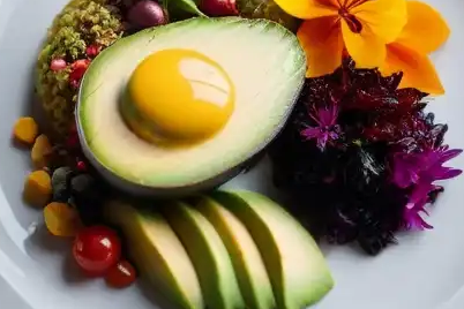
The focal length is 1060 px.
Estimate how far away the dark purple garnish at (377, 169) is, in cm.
33.0
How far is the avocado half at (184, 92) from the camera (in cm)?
32.2
